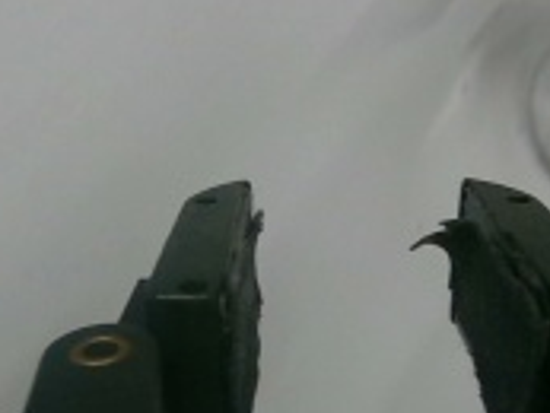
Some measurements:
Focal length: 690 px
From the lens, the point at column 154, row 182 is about 21 cm away.
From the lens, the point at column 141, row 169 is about 21 cm away.
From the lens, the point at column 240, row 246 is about 9 cm away.
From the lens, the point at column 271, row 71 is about 23 cm away.
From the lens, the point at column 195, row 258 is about 9 cm away.
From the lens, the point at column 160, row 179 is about 21 cm away.
